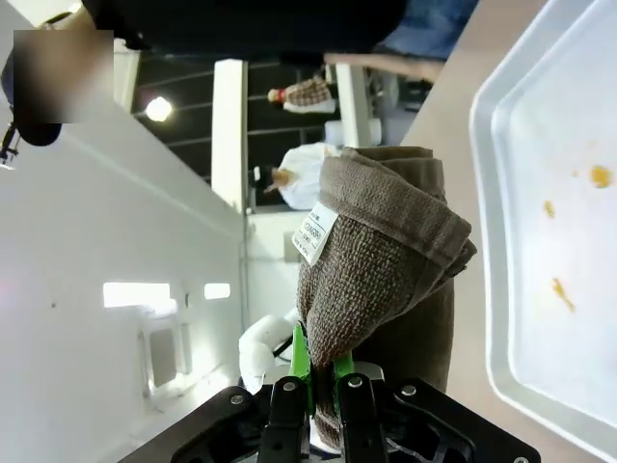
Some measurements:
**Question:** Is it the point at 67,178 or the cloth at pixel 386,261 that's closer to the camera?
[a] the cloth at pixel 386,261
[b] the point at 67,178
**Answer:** [a] the cloth at pixel 386,261

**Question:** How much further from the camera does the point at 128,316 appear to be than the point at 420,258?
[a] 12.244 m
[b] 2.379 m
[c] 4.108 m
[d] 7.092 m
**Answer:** [b] 2.379 m

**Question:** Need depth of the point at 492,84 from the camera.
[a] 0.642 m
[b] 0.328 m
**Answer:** [b] 0.328 m

